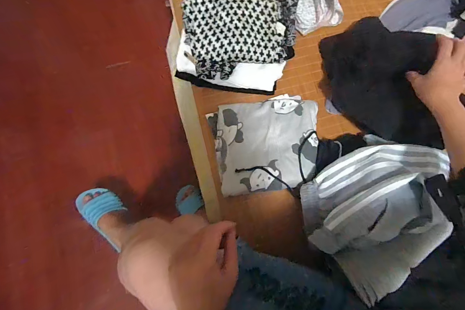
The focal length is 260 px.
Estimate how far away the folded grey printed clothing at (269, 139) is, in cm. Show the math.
Edge pixels: (215, 155), (318, 138)
Physical span ≈ 23.6 cm
Span in pixels = √((318 − 215)² + (155 − 138)²) = 104 px
Distance = focal length × physical span ÷ span in pixels = 260 × 23.6 ÷ 104 = 59.0 cm
